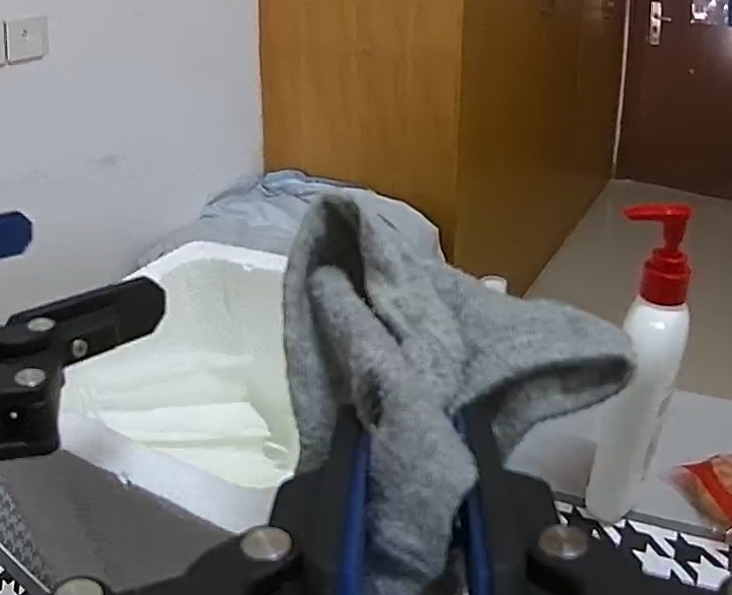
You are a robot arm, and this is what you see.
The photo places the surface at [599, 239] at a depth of 273.9 centimeters.
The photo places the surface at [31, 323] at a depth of 14.9 centimeters.
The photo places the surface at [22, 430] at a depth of 12.5 centimeters.
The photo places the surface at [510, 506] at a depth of 8.8 centimeters.
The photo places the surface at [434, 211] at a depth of 151.5 centimeters.
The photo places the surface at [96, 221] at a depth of 127.1 centimeters.
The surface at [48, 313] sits 15.5 centimeters from the camera.
